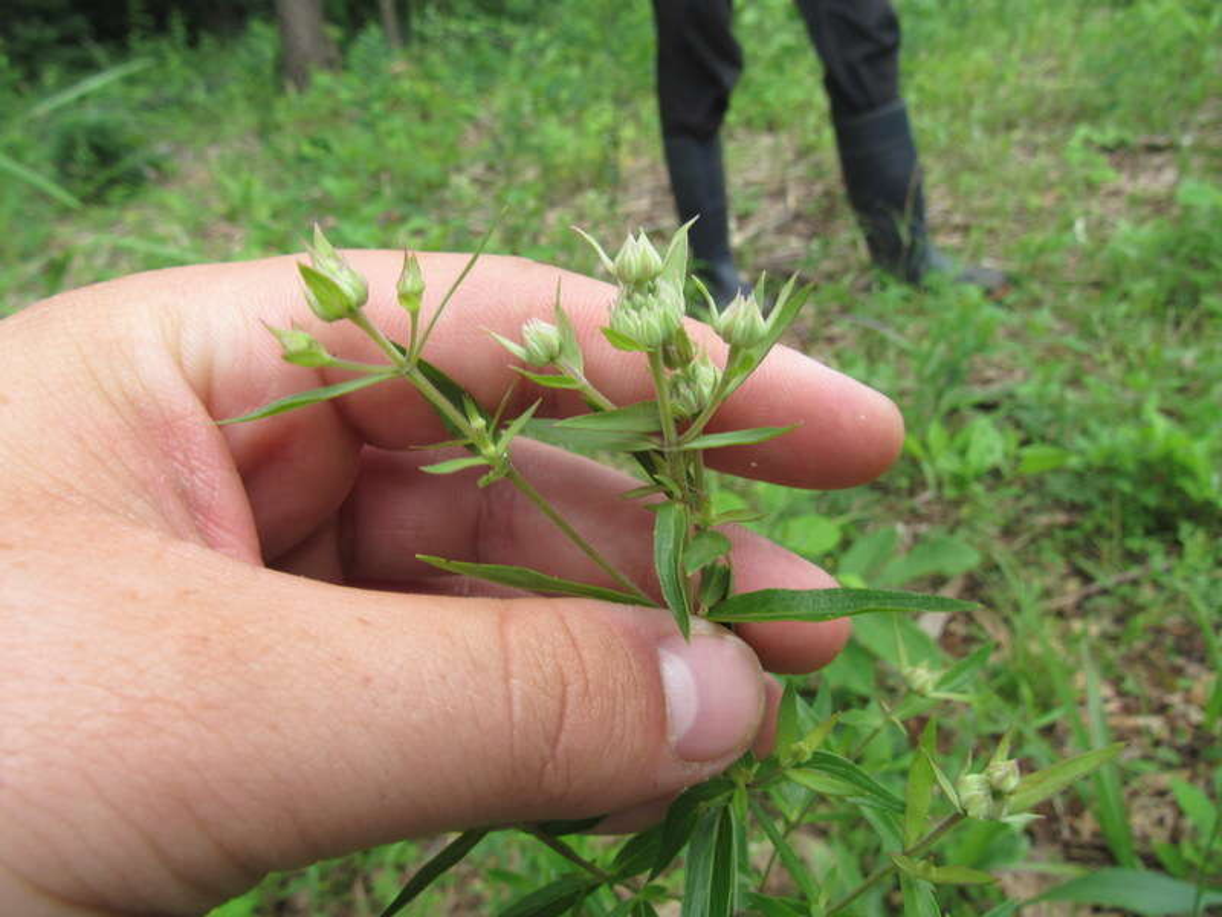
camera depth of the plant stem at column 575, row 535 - 17.6 centimetres
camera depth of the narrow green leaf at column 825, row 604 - 16.1 centimetres
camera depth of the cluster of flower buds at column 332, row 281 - 15.6 centimetres
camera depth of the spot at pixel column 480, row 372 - 22.8 centimetres
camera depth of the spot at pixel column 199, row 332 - 21.0 centimetres
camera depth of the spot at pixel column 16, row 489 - 17.4 centimetres
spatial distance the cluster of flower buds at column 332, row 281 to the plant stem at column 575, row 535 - 4.5 centimetres
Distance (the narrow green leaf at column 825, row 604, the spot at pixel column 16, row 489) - 10.1 centimetres
